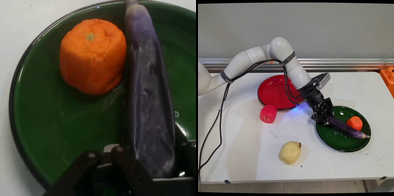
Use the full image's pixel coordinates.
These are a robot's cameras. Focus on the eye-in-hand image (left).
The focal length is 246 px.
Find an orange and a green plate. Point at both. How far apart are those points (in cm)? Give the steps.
Orange: pixel (92, 54), depth ≈ 21.0 cm
Green plate: pixel (54, 122), depth ≈ 22.7 cm
Offset across the image ≈ 6.9 cm
Depth offset = 22.7 - 21.0 = 1.7 cm
Total distance = √(offset across the image² + depth offset²) = √(6.9² + 1.7²) = 7.1 cm
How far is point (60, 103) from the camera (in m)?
0.238
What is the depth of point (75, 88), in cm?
24.5
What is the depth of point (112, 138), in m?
0.223
